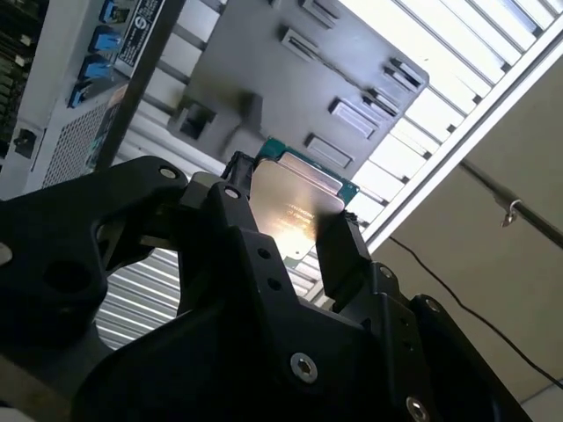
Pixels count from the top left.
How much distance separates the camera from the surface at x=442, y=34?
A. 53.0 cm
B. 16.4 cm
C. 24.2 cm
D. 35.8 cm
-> D
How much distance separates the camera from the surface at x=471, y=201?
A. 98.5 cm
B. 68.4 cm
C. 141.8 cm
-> C
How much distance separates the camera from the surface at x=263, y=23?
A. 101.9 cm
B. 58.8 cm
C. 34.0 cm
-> C
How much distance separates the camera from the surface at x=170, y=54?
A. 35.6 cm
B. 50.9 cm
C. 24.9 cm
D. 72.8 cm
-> A
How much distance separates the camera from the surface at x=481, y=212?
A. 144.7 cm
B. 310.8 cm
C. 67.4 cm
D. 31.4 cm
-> A
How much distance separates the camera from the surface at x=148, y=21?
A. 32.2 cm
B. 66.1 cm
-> A
